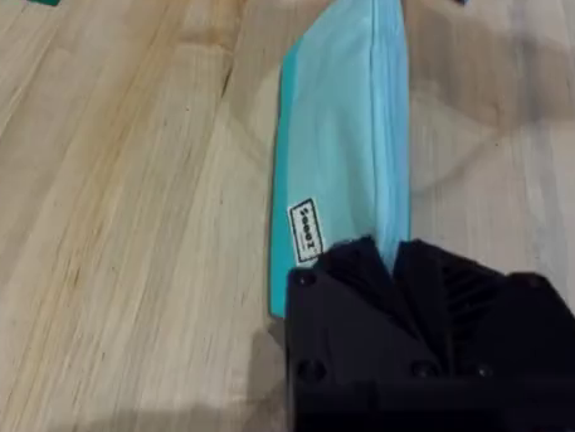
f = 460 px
The 3D distance between pixel <40, 297> and pixel <282, 250> comes to 14 cm.
The 3D distance between pixel <144, 124> and pixel <72, 137> comes to 5 cm.
The 3D distance between pixel <245, 407> and pixel <6, 185> comes to 20 cm.
Judging by eye, pixel <245, 407> is 25 cm from the camera.
